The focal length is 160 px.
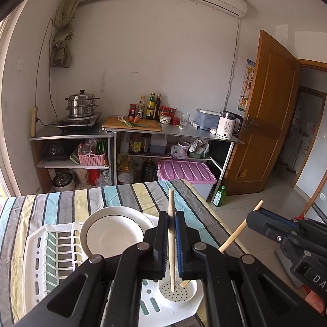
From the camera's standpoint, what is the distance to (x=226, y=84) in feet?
4.77

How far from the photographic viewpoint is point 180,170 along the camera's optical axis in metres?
1.46

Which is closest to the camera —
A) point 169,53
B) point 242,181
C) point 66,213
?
point 66,213

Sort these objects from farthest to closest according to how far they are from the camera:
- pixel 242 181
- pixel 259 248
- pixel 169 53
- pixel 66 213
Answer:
pixel 242 181, pixel 169 53, pixel 259 248, pixel 66 213

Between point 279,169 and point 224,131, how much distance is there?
2.66 m

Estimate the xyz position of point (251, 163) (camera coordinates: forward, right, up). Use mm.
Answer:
(1569, 1003, 23)

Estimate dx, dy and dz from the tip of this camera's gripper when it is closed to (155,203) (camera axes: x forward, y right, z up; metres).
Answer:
(0.347, -0.033, -0.081)

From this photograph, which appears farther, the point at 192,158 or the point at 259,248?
the point at 192,158

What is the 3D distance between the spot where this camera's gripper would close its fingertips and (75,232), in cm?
32.1

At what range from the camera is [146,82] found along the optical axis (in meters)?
1.33

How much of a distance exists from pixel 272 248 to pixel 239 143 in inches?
42.57

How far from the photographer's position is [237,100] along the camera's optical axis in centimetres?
156.8

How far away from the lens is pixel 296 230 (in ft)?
0.29

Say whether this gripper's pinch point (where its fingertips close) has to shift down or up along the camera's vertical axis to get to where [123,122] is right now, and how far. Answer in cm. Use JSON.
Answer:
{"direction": "up", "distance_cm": 36.9}

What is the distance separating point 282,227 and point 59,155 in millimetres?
1422

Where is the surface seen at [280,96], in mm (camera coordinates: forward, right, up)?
(1207, 1246, 772)

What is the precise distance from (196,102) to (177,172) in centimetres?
76.0

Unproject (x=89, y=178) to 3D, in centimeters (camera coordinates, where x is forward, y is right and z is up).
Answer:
(141.1, -74.0, -14.2)

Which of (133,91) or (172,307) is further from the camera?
(133,91)

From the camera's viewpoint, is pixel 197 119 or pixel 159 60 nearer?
pixel 159 60

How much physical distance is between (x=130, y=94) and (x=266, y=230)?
1.50 m

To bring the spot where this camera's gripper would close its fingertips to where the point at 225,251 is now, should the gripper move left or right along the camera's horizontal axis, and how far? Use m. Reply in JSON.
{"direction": "right", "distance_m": 0.155}

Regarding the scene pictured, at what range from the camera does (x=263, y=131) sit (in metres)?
1.39

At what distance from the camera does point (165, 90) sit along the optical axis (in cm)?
139.7

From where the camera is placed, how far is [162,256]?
7.1 cm

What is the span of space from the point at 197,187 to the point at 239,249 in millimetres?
1038

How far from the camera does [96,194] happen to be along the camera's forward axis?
46.2cm
